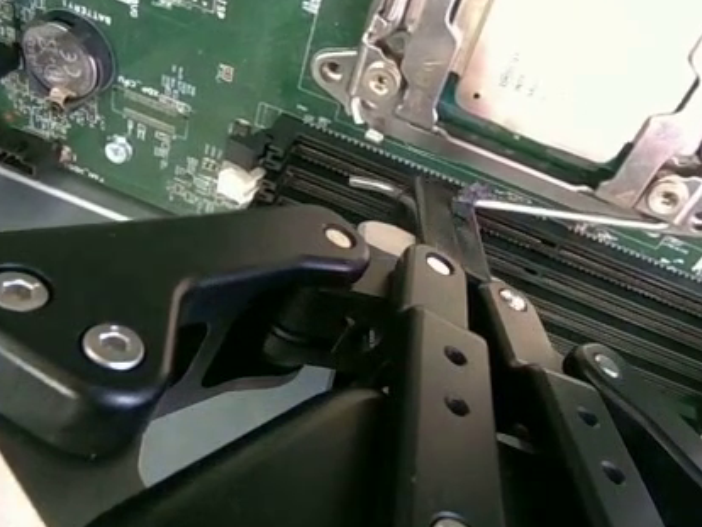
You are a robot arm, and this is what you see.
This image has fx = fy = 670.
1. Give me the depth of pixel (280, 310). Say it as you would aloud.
eleven centimetres
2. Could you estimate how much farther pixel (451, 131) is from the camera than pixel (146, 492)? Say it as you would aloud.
nine centimetres
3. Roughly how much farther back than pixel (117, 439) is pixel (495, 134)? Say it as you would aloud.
eight centimetres
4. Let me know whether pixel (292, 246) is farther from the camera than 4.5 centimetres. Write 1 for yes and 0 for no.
1
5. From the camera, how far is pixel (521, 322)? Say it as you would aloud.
twelve centimetres
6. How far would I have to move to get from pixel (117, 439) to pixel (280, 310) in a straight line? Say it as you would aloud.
four centimetres
